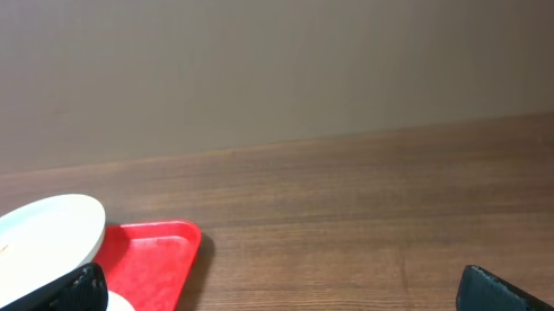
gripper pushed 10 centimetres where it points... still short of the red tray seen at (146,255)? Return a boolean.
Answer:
True
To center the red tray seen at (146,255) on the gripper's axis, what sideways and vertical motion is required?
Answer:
The in-plane displacement from the gripper axis to the red tray seen at (146,255) amounts to 15.4 centimetres left and 20.9 centimetres down.
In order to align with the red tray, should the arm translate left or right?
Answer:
Relative to the gripper, the red tray is on the left.
